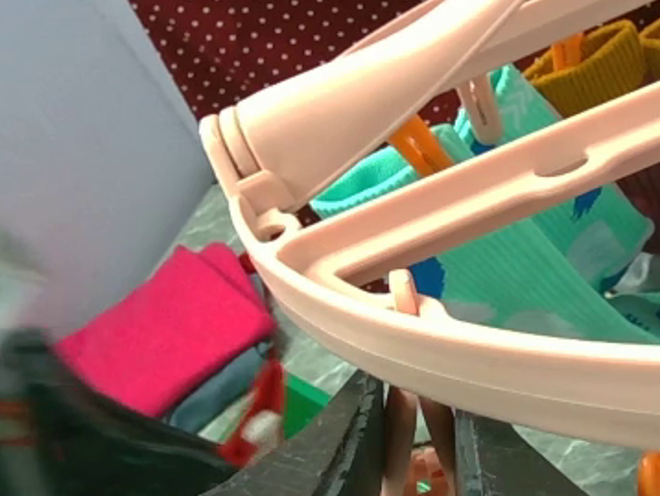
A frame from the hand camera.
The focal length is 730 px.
Compare the depth of the spot at pixel x=146, y=480 and the pink clip peg at x=400, y=493; which is closer to the camera?
pink clip peg at x=400, y=493
Compare the depth of the spot at pixel x=222, y=61 and the spot at pixel x=321, y=275; which is closer to the camera?
spot at pixel x=321, y=275
Compare the depth of the spot at pixel x=345, y=85 and the spot at pixel x=190, y=198; which is closer to the camera?
spot at pixel x=345, y=85
Compare the depth of the spot at pixel x=113, y=356 and the spot at pixel x=436, y=220; which is closer to the camera?
spot at pixel x=436, y=220
How far does the pink clip peg at x=400, y=493 sit from the spot at pixel x=436, y=220? Measure in centimeters. Just the number.
5.5
